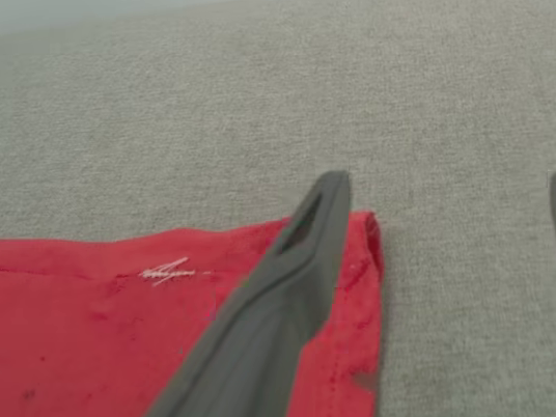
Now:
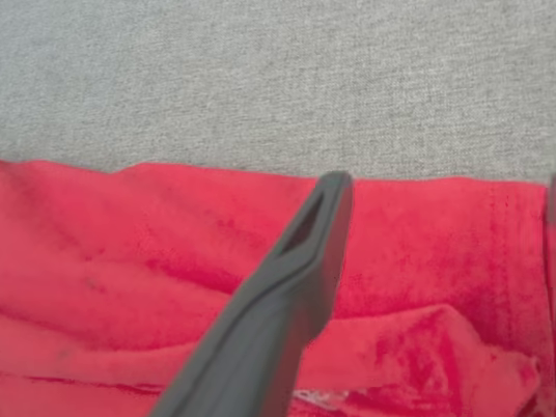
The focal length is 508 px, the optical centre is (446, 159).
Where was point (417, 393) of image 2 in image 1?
out of view
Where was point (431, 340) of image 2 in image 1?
out of view
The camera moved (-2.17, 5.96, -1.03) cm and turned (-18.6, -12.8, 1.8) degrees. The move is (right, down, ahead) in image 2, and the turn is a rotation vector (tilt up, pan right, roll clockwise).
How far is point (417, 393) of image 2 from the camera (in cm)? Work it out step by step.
Match in image 1: out of view, so can't triangulate
Depth ~ 14.2 cm
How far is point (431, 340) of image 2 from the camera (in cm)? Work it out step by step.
Match in image 1: out of view, so can't triangulate
Depth ~ 14.2 cm
